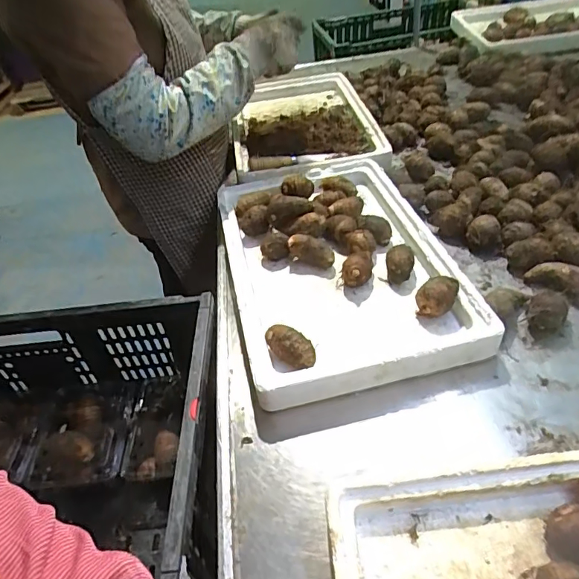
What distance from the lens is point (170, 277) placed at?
109.7 centimetres

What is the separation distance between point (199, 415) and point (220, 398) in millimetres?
36

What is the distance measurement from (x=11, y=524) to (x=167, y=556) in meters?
0.179

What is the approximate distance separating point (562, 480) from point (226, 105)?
71.2cm

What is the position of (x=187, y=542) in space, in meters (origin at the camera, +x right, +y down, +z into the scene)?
(-0.096, 0.237, 0.443)

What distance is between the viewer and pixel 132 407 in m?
0.823

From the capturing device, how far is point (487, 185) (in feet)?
2.720

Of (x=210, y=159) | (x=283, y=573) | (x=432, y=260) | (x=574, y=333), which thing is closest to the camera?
(x=283, y=573)

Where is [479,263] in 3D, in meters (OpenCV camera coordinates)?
(0.292, -0.041, 0.722)

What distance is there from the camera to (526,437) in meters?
0.500

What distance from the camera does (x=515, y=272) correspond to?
2.263ft

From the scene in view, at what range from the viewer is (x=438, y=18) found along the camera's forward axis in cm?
203.6

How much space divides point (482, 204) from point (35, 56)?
786 millimetres

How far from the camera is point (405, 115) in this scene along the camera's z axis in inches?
42.12

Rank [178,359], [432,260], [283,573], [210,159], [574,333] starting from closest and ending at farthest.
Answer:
[283,573] → [574,333] → [432,260] → [178,359] → [210,159]

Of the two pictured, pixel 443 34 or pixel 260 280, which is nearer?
pixel 260 280

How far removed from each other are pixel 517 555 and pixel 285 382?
26.5cm

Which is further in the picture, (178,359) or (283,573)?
(178,359)

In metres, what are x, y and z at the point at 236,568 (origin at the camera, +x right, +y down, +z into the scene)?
(-0.049, 0.259, 0.437)

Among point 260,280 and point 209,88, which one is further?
point 209,88

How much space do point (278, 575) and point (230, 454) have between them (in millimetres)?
135

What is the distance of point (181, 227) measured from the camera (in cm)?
99.4

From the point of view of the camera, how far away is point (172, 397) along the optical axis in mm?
805
